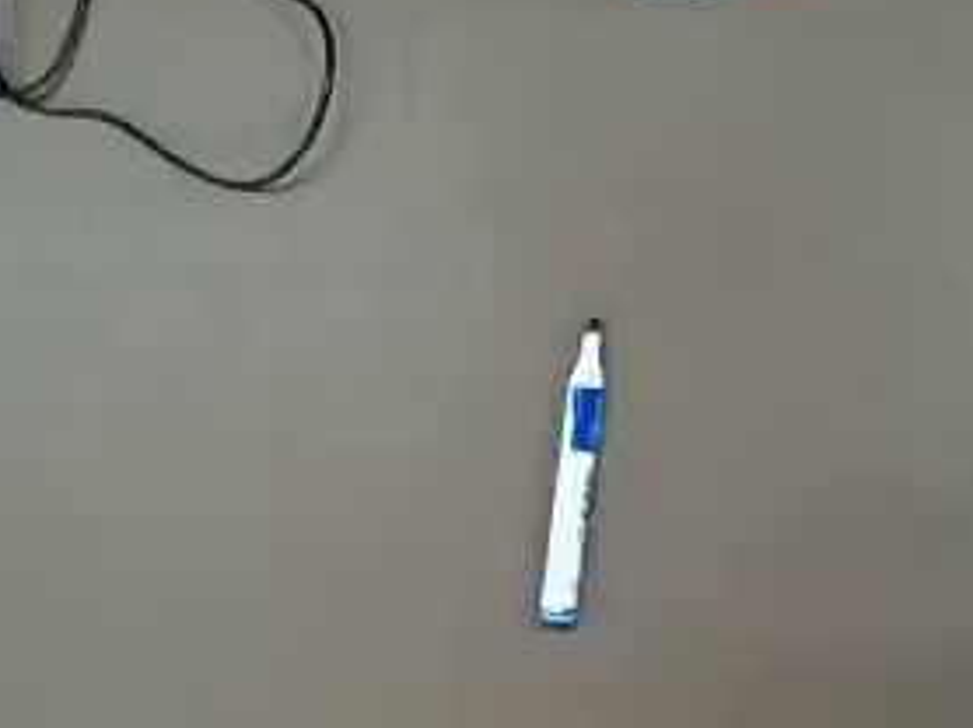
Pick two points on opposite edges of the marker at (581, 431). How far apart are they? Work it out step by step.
True size: about 13.6 cm
Edges: (556, 629), (596, 320)
Size in pixels = sqrt((596 - 556)^2 + (629 - 320)^2) = 312 px
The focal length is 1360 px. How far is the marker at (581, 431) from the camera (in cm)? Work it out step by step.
Depth = focal length * true size / size in pixels = 1360 * 13.6 / 312 = 59.3 cm
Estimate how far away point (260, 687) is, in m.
0.615
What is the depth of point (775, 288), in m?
0.594
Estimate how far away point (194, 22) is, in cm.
59.5
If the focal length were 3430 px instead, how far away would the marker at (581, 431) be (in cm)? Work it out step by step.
Depth = focal length * true size / size in pixels = 3430 * 13.6 / 312 = 149.5 cm
